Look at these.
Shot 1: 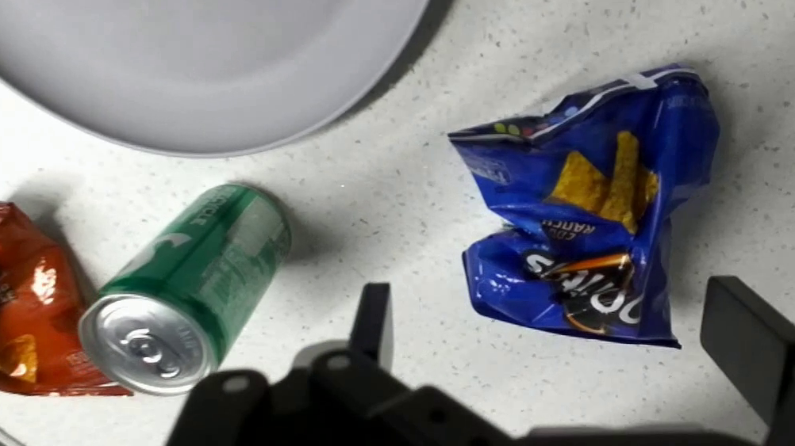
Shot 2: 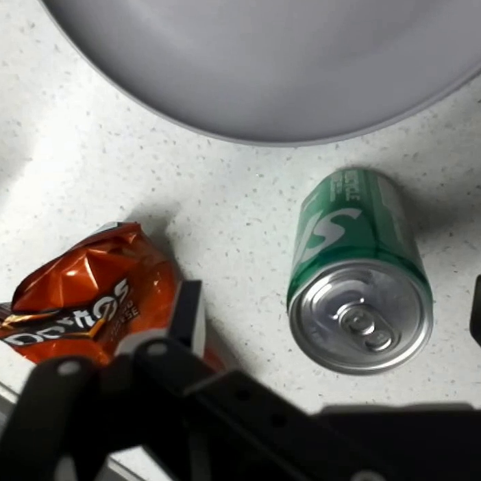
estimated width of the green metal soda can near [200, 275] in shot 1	54 mm
